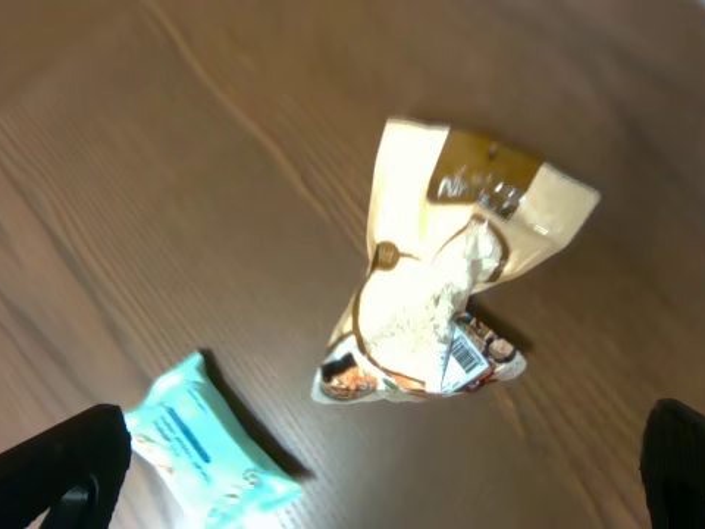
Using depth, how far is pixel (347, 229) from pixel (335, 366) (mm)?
Roughly 109 mm.
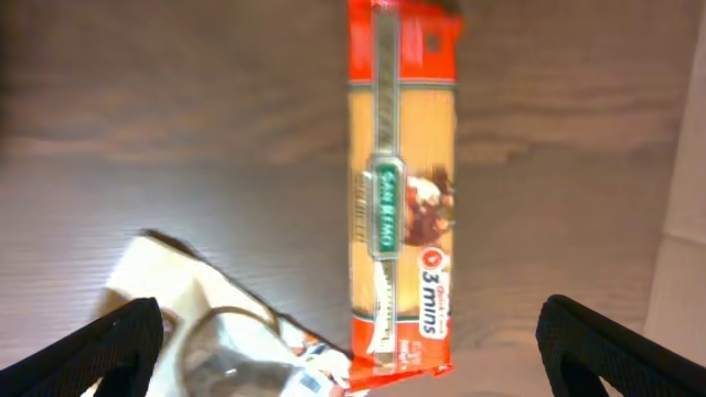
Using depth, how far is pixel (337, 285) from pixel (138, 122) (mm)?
Roughly 202 mm.
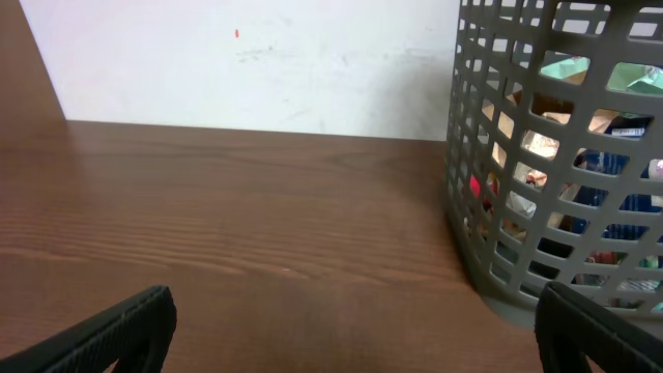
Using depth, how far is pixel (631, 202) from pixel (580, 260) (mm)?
Roughly 49 mm.
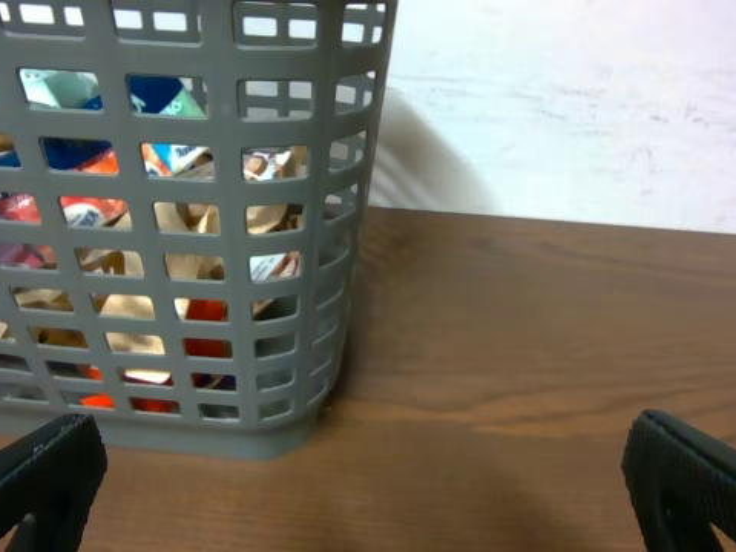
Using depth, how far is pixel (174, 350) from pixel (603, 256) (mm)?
Roughly 468 mm.
